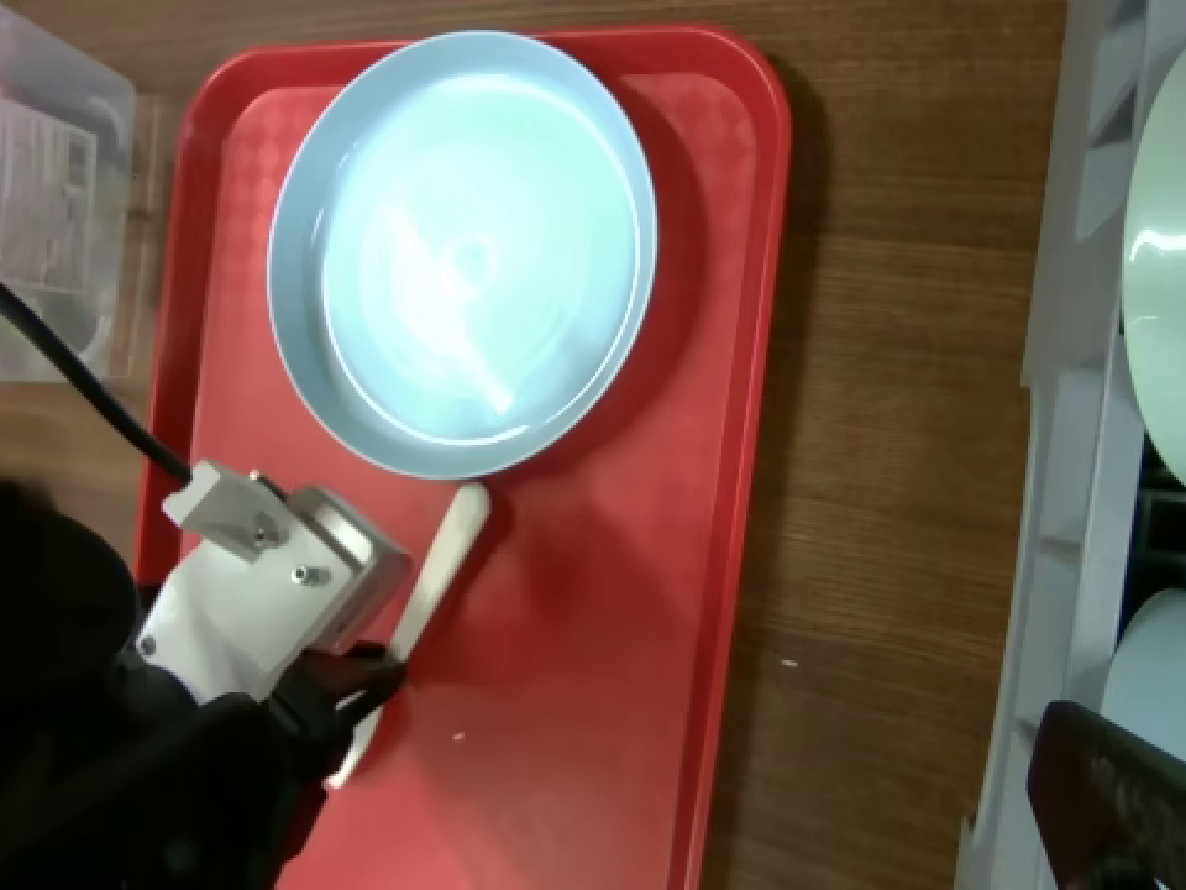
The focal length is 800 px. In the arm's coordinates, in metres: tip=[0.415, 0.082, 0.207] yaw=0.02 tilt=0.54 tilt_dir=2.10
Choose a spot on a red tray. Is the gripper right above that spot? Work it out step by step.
Red tray: at (537, 775)
Going straight down, the gripper lands at: (813, 558)
Error right in the picture ≈ -0.114 m
Error up in the picture ≈ -0.094 m
Picture right, in the arm's axes = (cos(yaw), sin(yaw)) = (cos(0.02), sin(0.02)) = (1.000, 0.020)
Picture up, in the arm's axes = (-sin(yaw), cos(yaw)) = (-0.020, 1.000)
Move = error right × picture right + error up × picture up = -0.114 × (1.000, 0.020) + (-0.094) × (-0.020, 1.000) = (-0.112, -0.096) m
Goal = tip + move = (0.415, 0.082) + (-0.112, -0.096) = (0.303, -0.014) m
Distance to move = √((-0.112)² + (-0.096)²) = 0.148 m
Lined up (within 0.02 m)? 0.148 ≥ 0.02, so no
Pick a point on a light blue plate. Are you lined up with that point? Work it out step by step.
Light blue plate: at (465, 223)
Going straight down, the gripper lands at: (813, 558)
Error right in the picture ≈ -0.147 m
Error up in the picture ≈ 0.139 m
Picture right, in the arm's axes = (cos(yaw), sin(yaw)) = (cos(0.02), sin(0.02)) = (1.000, 0.020)
Picture up, in the arm's axes = (-sin(yaw), cos(yaw)) = (-0.020, 1.000)
Move = error right × picture right + error up × picture up = -0.147 × (1.000, 0.020) + 0.139 × (-0.020, 1.000) = (-0.150, 0.136) m
Goal = tip + move = (0.415, 0.082) + (-0.150, 0.136) = (0.265, 0.218) m
Distance to move = √((-0.150)² + 0.136²) = 0.202 m
Lined up (within 0.02 m)? 0.202 ≥ 0.02, so no
